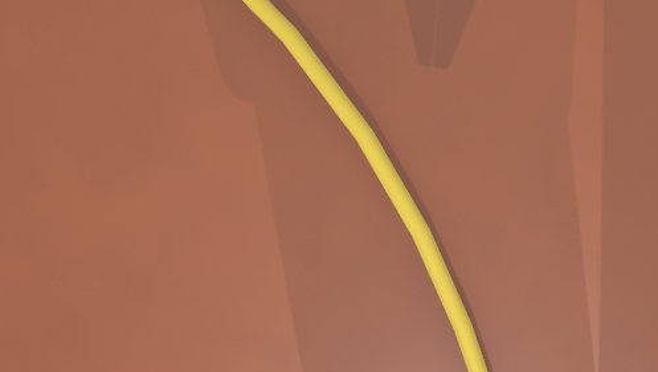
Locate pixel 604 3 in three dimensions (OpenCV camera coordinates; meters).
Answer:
(0.095, -0.063, 0.176)

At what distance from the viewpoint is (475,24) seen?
18.7 cm

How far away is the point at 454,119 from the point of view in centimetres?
19.2

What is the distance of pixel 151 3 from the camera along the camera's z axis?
8.44 inches

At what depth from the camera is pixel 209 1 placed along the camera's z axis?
0.209m

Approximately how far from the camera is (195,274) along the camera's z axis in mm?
221

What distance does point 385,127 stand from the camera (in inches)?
7.79

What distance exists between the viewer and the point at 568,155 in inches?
7.21

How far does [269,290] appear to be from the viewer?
0.214 metres

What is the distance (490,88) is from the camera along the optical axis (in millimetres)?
188
